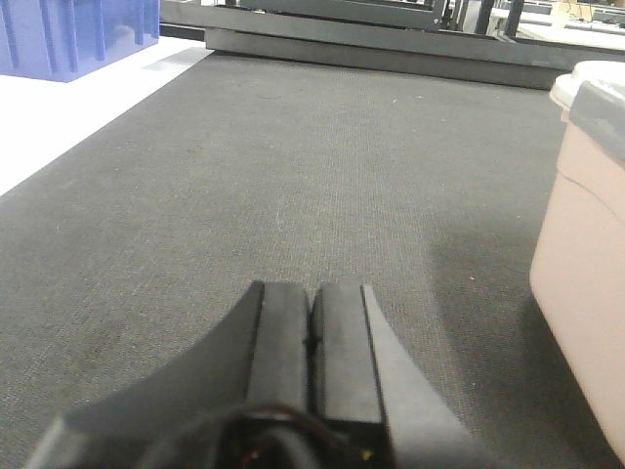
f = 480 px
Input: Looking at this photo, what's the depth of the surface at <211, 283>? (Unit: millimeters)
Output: I'd say 319 mm.
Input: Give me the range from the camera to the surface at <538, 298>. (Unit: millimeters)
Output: 317 mm, roughly.
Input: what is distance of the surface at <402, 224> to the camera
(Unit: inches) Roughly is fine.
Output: I'd say 16 in.
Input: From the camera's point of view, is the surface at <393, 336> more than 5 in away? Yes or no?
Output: no
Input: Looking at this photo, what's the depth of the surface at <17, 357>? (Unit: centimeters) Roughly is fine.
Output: Roughly 25 cm.
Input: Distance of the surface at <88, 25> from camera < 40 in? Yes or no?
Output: yes
